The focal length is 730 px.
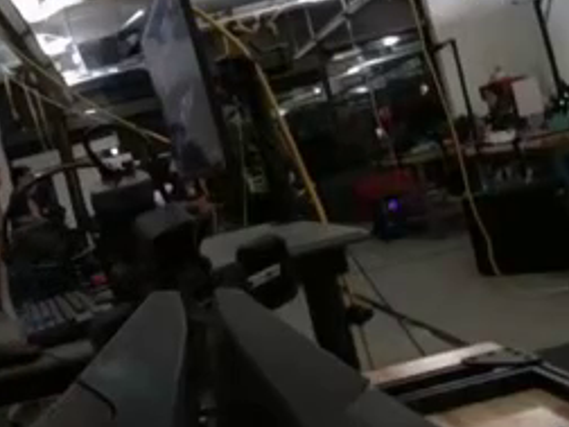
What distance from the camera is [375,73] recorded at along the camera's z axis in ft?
16.99

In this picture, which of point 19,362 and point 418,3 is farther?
point 418,3

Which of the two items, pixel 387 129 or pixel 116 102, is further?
pixel 387 129

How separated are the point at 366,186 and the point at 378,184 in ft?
0.24

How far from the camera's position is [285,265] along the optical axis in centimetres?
66.5

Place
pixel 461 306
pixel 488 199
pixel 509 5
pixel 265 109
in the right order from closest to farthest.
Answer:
pixel 265 109 < pixel 461 306 < pixel 488 199 < pixel 509 5

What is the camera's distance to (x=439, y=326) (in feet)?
13.16

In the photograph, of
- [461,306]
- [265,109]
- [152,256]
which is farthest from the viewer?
[461,306]

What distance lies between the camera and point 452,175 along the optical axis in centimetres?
516.3

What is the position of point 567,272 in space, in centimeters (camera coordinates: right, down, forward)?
(153.4, 32.4, 454.0)

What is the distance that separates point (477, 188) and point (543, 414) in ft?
13.26

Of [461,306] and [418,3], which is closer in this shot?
[461,306]

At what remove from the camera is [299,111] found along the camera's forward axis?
205.21 inches

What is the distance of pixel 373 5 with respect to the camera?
5134mm

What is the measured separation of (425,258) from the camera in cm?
550.0

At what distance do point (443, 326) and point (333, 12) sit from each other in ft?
7.51

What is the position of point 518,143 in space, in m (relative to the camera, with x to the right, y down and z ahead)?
(1.274, -0.399, 4.509)

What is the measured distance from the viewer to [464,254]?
5547 millimetres

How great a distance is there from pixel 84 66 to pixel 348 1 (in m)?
1.83

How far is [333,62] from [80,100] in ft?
5.70

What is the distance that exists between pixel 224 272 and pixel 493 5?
476.7 cm

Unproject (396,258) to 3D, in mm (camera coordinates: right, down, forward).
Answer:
(749, 316, 5505)

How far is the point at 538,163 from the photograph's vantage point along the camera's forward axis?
176.80 inches
